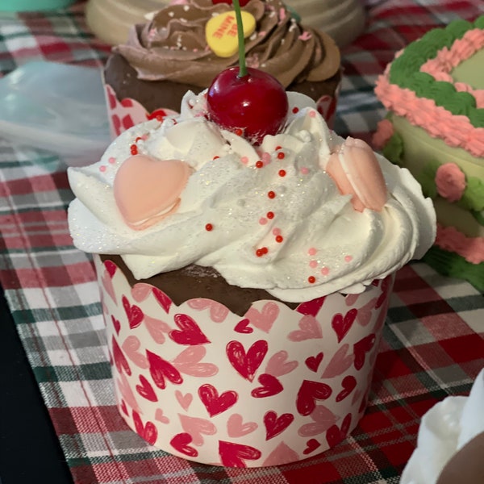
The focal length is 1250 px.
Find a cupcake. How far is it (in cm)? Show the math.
Location: (246, 279)
Edges: (204, 92), (243, 466)
Apparent size = √((243 - 204)² + (466 - 92)²) = 376 px
Actual size ≈ 10.1 cm
Depth = focal length · actual size / apparent size = 1250 · 10.1 / 376 = 33.6 cm
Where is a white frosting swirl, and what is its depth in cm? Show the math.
Location: (249, 202)
Edges: (72, 186), (433, 231)
Apparent size = √((433 - 72)² + (231 - 186)²) = 364 px
Actual size ≈ 9.6 cm
Depth = focal length · actual size / apparent size = 1250 · 9.6 / 364 = 33.0 cm
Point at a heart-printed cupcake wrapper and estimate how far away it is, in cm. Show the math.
Location: (241, 370)
Edges: (113, 363), (369, 377)
Apparent size = √((369 - 113)² + (377 - 363)²) = 256 px
Actual size ≈ 7.2 cm
Depth = focal length · actual size / apparent size = 1250 · 7.2 / 256 = 35.2 cm
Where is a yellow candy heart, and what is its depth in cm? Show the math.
Location: (227, 32)
Edges: (209, 46), (252, 14)
Apparent size = √((252 - 209)² + (46 - 14)²) = 54 px
Actual size ≈ 1.9 cm
Depth = focal length · actual size / apparent size = 1250 · 1.9 / 54 = 44.0 cm
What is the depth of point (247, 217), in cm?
32.6
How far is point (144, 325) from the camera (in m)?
0.343
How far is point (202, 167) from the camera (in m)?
0.332
